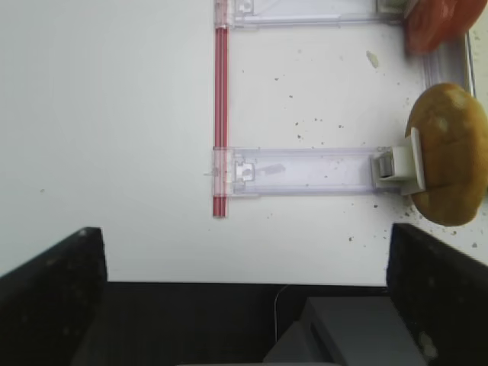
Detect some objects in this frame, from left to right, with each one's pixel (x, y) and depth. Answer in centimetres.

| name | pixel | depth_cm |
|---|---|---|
| red plastic strip | [219, 203] | 28.7 |
| clear plastic rail | [238, 171] | 29.1 |
| white plastic bracket | [400, 166] | 24.2 |
| red tomato | [431, 23] | 25.7 |
| brown bread bun | [452, 126] | 21.2 |

